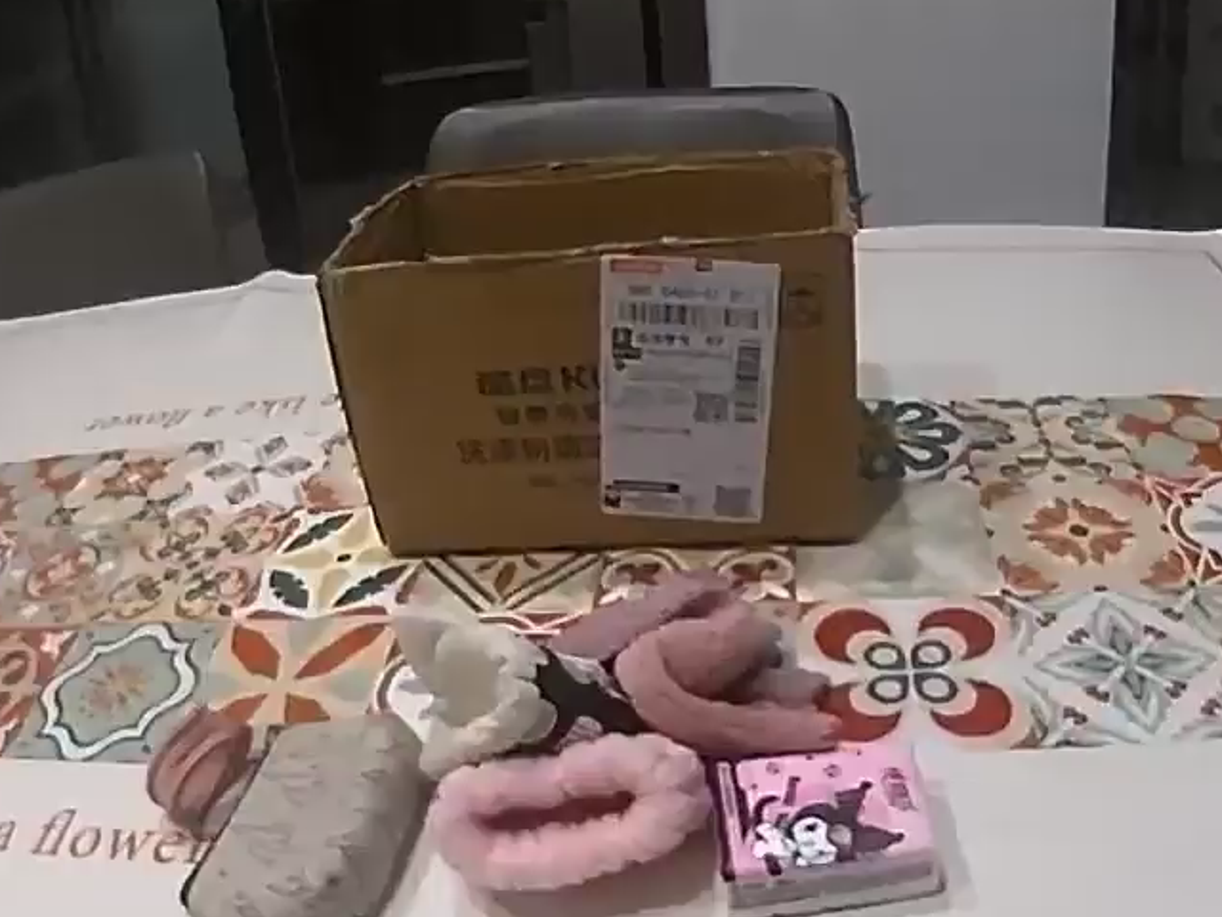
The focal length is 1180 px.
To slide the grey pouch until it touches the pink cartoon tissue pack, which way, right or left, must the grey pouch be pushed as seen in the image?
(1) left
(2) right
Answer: 2
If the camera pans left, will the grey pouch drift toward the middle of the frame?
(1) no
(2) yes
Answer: 2
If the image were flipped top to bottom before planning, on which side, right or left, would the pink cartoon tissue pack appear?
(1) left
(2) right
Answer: 2
